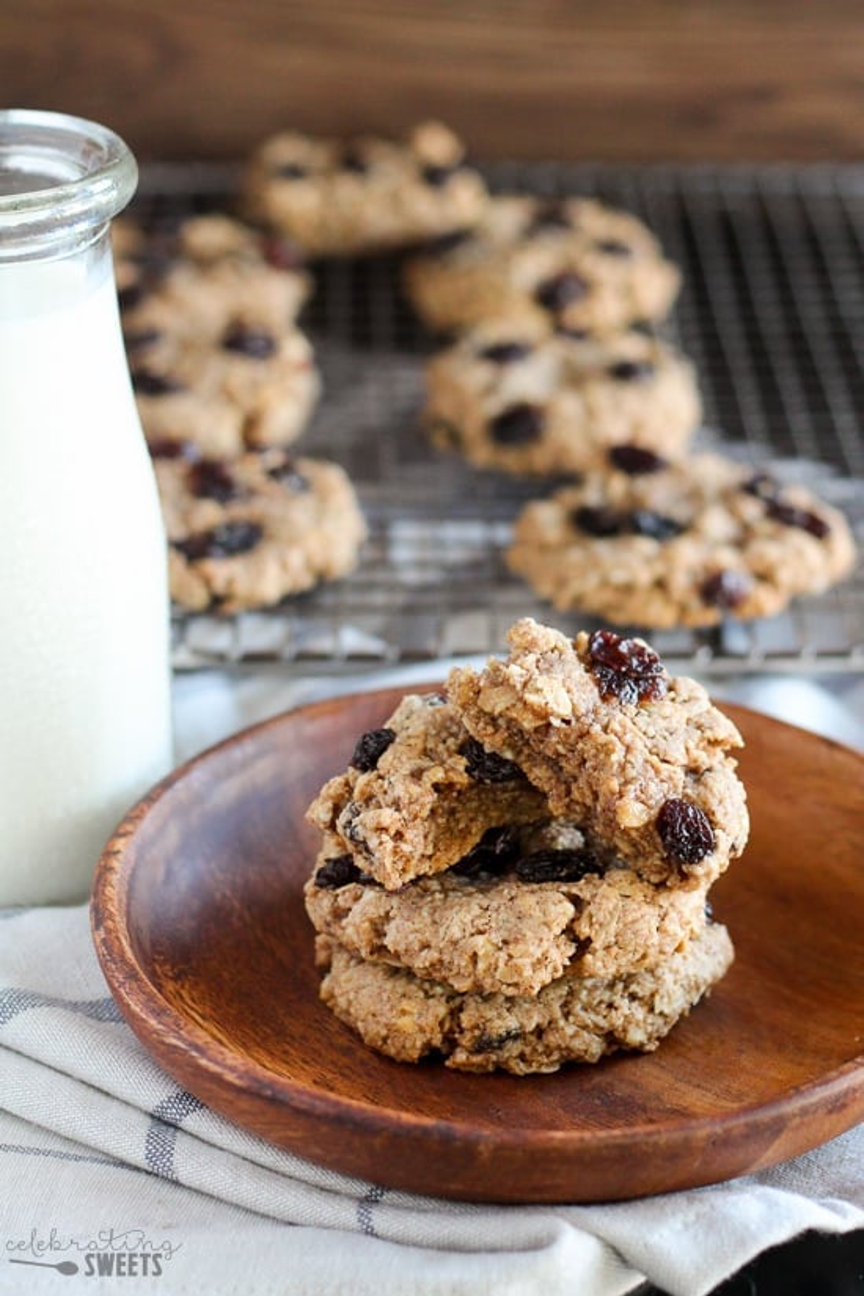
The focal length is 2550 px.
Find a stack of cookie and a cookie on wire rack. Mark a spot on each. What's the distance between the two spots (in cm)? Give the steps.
Stack of cookie: pixel (528, 858), depth ~ 42.5 cm
Cookie on wire rack: pixel (560, 398), depth ~ 61.9 cm
Gap across the image ~ 9.7 cm
Depth gap = 61.9 - 42.5 = 19.4 cm
Distance = sqrt(gap across the image**2 + depth gap**2) = sqrt(9.7**2 + 19.4**2) = 21.7 cm
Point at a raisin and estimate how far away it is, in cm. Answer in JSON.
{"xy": [220, 541], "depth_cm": 56.0}
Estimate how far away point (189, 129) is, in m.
0.722
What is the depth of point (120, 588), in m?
0.457
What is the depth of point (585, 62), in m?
0.710
